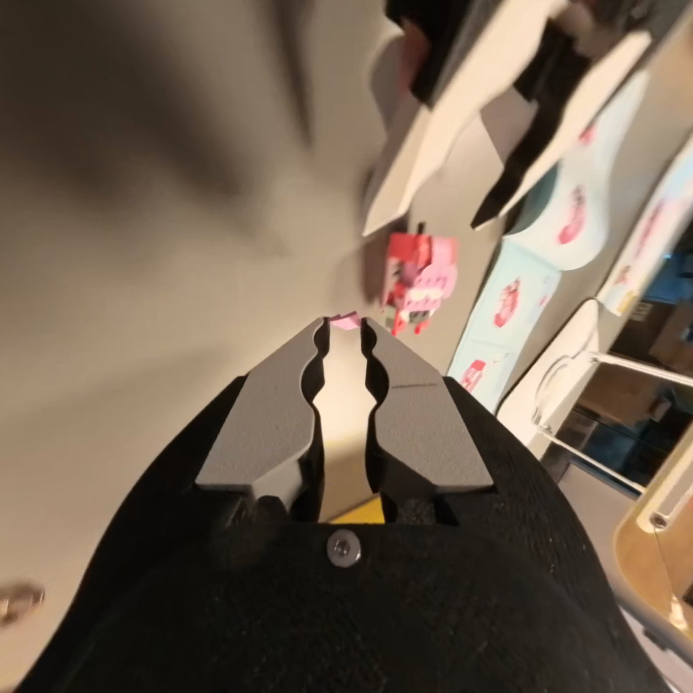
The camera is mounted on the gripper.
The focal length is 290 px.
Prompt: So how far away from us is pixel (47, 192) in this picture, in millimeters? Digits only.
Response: 119

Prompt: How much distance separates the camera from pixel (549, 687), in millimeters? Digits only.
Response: 37

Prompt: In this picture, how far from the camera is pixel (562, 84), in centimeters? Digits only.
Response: 12.7

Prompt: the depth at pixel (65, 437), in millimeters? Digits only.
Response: 154

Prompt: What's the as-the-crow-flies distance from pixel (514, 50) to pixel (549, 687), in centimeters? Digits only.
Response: 15.6

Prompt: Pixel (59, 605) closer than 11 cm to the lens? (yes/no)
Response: No.

